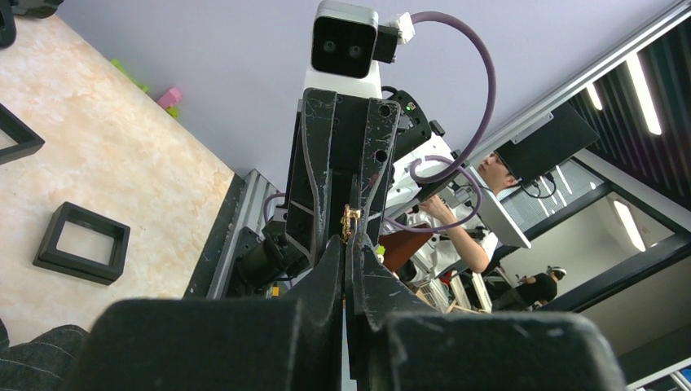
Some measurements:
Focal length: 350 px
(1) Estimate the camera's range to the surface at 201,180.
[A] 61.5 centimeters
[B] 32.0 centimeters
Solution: A
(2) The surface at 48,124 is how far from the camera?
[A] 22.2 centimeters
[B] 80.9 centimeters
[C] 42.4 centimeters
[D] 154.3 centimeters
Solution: C
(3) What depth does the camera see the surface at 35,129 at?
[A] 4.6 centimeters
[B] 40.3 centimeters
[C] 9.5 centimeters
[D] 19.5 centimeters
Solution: B
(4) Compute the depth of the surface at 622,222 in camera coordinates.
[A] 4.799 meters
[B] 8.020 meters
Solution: A
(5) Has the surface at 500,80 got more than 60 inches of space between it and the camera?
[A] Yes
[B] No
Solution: B
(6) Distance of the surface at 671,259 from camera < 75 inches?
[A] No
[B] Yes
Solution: A
